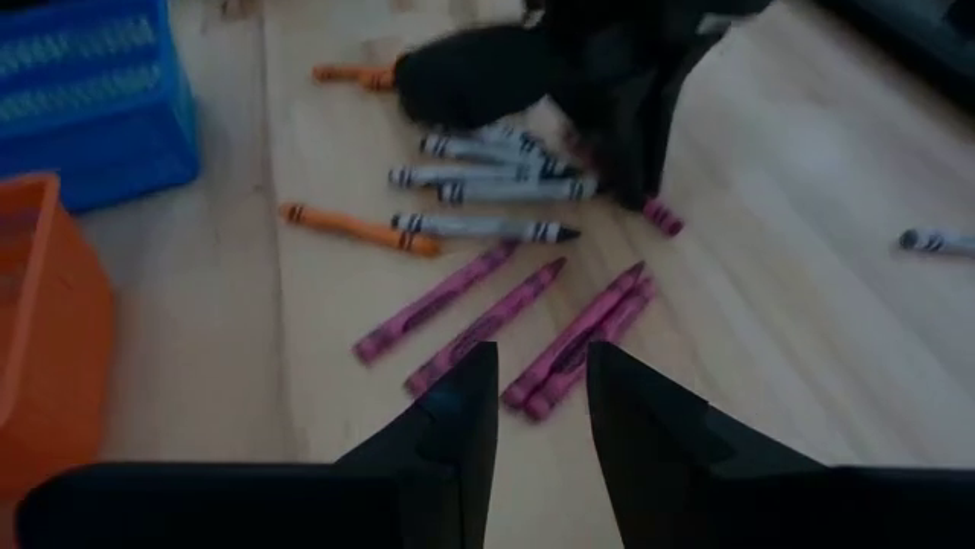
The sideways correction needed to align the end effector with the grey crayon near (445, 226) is 3.4 cm left.
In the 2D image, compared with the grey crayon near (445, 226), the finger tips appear lower.
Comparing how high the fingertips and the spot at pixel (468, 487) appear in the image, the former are higher.
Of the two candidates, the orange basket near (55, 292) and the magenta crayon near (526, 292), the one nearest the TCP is the magenta crayon.
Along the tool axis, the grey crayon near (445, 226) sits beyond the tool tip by 13.8 cm.
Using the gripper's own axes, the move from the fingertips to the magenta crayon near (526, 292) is 0.4 cm right, 2.8 cm down and 10.7 cm forward.
